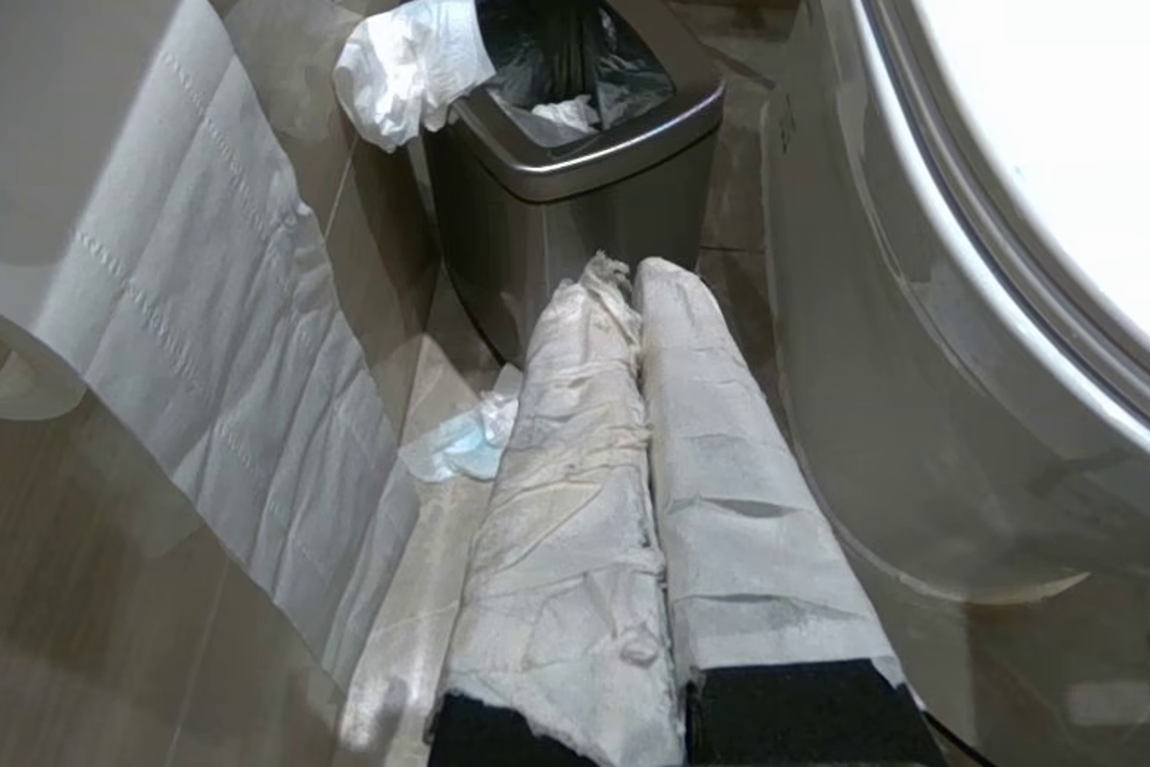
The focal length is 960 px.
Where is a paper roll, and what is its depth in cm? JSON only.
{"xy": [59, 189], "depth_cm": 18.6}
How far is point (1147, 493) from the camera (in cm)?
36.5
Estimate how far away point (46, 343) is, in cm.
17.8
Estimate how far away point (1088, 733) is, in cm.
64.0
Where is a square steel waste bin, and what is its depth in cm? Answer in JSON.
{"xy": [544, 203], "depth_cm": 64.2}
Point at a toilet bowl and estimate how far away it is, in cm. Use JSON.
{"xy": [1119, 115], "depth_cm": 39.7}
